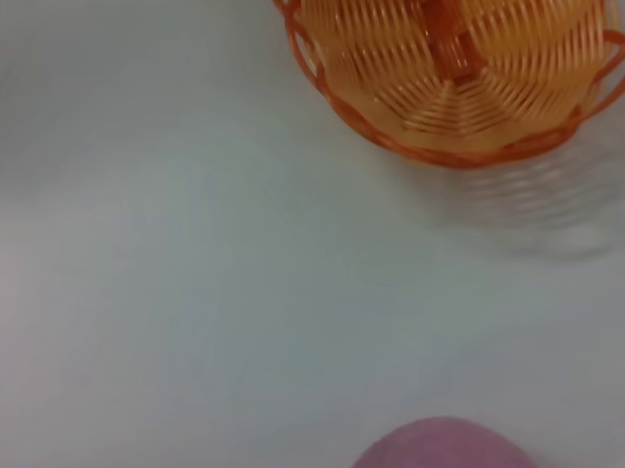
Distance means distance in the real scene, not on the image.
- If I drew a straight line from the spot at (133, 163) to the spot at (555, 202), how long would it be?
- 16.4 centimeters
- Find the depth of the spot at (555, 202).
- 24.1 centimeters from the camera.
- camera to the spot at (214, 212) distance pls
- The spot at (214, 212) sits about 26.1 centimeters away.
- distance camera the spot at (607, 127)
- 24.9 centimeters, roughly.
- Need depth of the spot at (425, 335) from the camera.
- It's about 23.0 centimeters away.
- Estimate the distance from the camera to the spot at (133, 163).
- 27.6 centimeters or so.
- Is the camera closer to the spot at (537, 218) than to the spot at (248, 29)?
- yep
